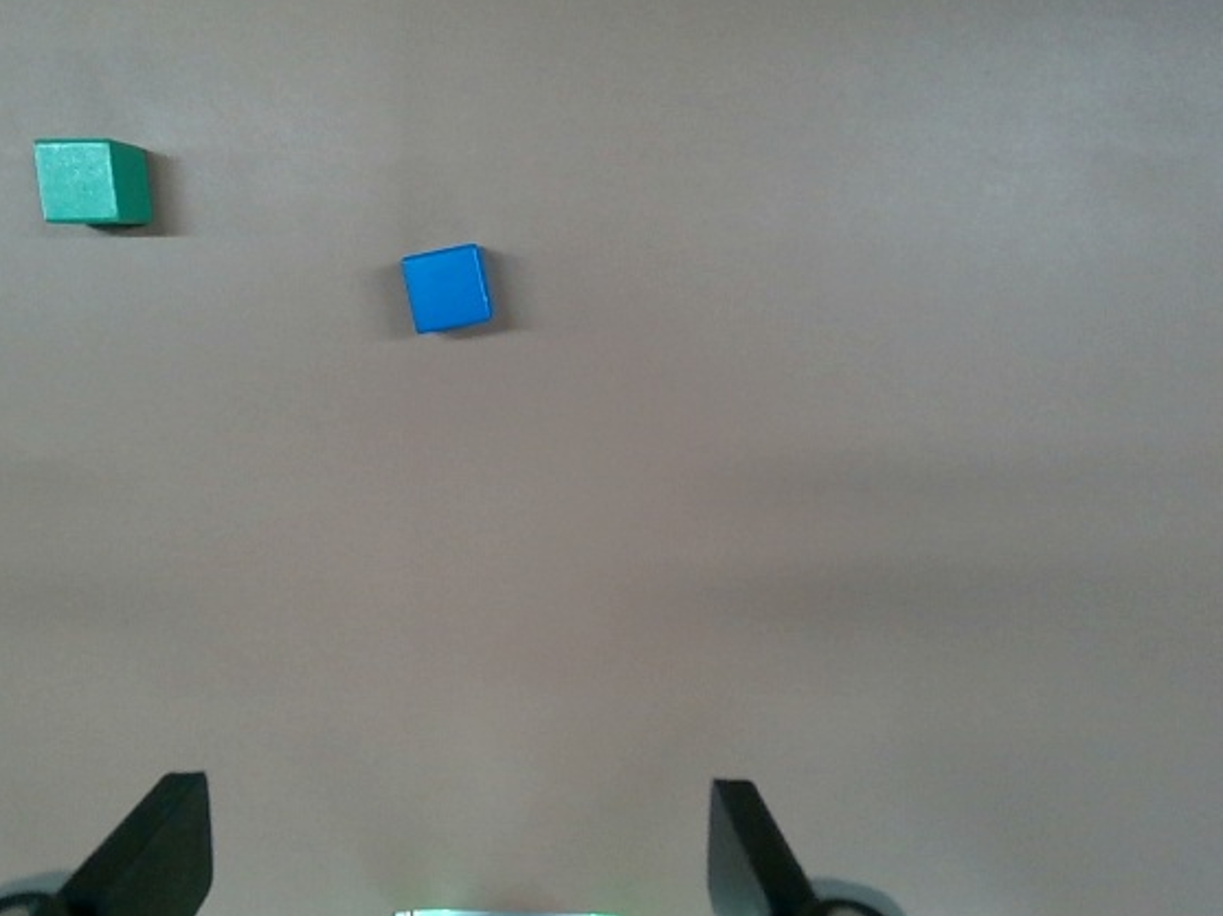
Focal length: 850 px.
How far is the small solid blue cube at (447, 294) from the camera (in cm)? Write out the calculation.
True size ~ 5.1 cm
Edge pixels: (440, 249), (454, 329)
Size in pixels = sqrt((454 - 440)**2 + (329 - 249)**2) = 81 px
Depth = focal length * true size / size in pixels = 850 * 5.1 / 81 = 53.5 cm
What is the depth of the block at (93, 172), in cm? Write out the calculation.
True size ~ 5.0 cm
Edge pixels: (93, 139), (93, 222)
Size in pixels = 222 - 139 = 83 px
Depth = focal length * true size / size in pixels = 850 * 5.0 / 83 = 51.2 cm
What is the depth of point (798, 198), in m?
0.574
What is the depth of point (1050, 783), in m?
0.686
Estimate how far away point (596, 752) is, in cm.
68.2
